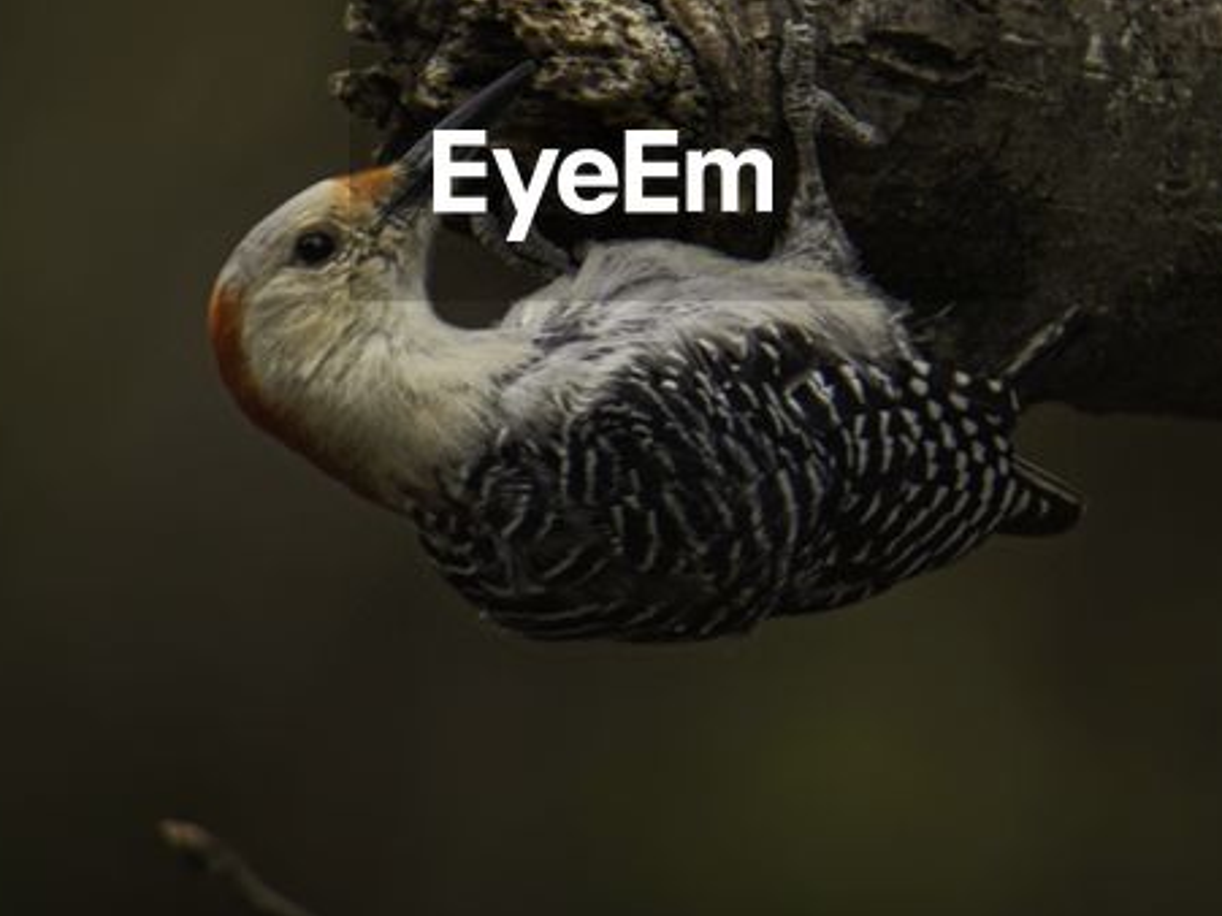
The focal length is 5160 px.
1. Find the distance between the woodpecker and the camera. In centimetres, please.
81
